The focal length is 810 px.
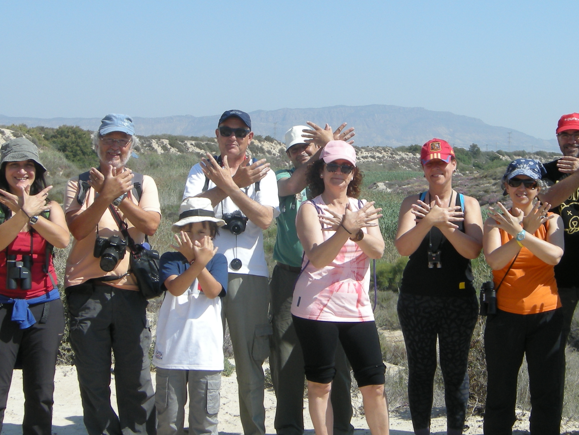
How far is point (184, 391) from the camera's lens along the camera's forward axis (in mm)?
4782

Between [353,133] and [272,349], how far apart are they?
5.23 feet

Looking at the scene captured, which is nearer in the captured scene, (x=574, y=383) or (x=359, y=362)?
(x=359, y=362)

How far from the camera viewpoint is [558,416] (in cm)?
504

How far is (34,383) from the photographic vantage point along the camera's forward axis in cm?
468

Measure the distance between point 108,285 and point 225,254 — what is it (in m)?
0.72

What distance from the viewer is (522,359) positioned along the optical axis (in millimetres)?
4945

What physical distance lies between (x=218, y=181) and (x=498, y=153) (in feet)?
207

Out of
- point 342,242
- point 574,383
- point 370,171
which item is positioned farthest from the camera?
point 370,171

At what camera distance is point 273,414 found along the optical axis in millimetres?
6929

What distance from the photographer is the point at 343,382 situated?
224 inches

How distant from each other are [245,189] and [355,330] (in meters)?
1.09

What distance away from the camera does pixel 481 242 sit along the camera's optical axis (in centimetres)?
494

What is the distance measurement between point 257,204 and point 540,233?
1.72 meters

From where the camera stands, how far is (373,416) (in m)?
5.01

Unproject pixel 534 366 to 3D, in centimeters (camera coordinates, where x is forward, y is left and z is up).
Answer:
(491, -147, -89)

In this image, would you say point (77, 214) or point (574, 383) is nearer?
point (77, 214)

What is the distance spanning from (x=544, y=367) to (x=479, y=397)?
6.79ft

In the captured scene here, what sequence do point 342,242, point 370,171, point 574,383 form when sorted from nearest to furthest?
point 342,242
point 574,383
point 370,171

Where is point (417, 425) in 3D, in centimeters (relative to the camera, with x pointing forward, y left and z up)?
(536, -84, -135)

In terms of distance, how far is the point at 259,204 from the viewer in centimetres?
499

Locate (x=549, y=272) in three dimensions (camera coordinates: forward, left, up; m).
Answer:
(4.93, -1.58, -0.33)

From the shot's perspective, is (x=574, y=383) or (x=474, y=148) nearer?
(x=574, y=383)
